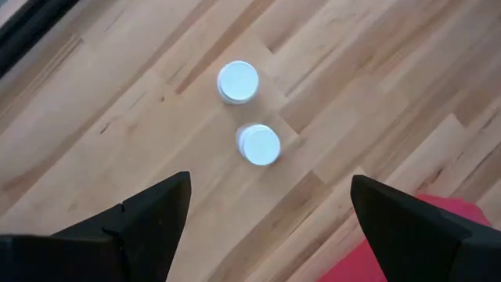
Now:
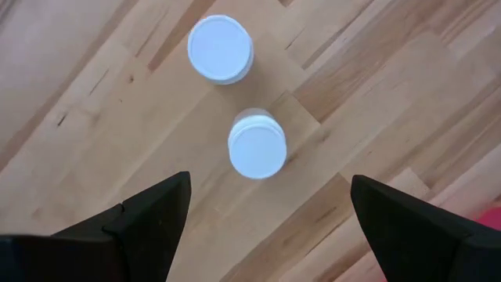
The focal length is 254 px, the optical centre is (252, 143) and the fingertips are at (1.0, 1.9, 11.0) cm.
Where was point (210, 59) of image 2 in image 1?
[234, 87]
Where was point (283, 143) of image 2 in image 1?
[278, 142]
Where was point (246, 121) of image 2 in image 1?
[253, 128]
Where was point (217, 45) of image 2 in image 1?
[239, 79]
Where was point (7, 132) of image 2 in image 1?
[59, 136]
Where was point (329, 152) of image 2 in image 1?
[304, 155]
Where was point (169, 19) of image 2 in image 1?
[193, 58]
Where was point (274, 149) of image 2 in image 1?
[273, 146]
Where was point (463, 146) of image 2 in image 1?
[393, 150]
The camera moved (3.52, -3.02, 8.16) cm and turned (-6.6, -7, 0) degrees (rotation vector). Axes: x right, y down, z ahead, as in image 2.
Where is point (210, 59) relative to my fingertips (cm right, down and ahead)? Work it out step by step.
Match in image 1: (234, 87)
Lens distortion: small
Corrected for the turn = (234, 87) rotated by (6.6, 7, 0) degrees = (265, 55)
Disparity in x = 265 - 210 = 55 px
Pixels from centre = 265 - 252 = 13 px
Depth = (focal length × move right - pixels from centre × move ahead) / disparity = (254 × 3.52 - 13 × 8.16) / 55 = (894.08 - 106.08) / 55 = 788 / 55 = 14.3 cm
Right of the camera = (x - centre x) × depth / focal length = (210 - 252) × 14.3 / 254 = -2.4 cm
Down from the camera = (y - centre y) × depth / focal length = (59 - 143) × 14.3 / 254 = -4.7 cm
Offset = (right, down, depth) - fingertips = (-2.4, -4.7, 14.3) - (1.0, 1.9, 11.0) = (-3.4, -6.6, 3.3) cm
Is that point where the fingertips would close? no
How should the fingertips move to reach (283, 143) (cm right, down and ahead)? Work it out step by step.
Match in image 1: (278, 142)
Lens distortion: small
Corrected for the turn = (278, 142) rotated by (6.6, 7, 0) degrees = (310, 112)
Disparity in y = 112 - 143 = -31 px
Pixels from centre = 112 - 143 = -31 px
Depth = (focal length × move down - pixels from centre × move ahead) / disparity = (254 × (-3.02) - (-31) × 8.16) / (-31) = (-767.08 - (-252.96)) / (-31) = -514.12 / (-31) = 16.6 cm
Right of the camera = (x - centre x) × depth / focal length = (283 - 252) × 16.6 / 254 = 2.0 cm
Down from the camera = (y - centre y) × depth / focal length = (143 - 143) × 16.6 / 254 = 0.0 cm
Offset = (right, down, depth) - fingertips = (2.0, 0.0, 16.6) - (1.0, 1.9, 11.0) = (1.0, -1.9, 5.6) cm
Is that point where the fingertips would close? no
